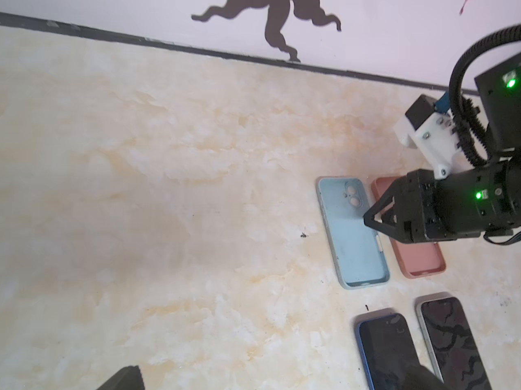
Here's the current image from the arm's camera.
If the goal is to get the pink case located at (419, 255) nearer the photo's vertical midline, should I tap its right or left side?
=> Right.
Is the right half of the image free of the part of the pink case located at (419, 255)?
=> No.
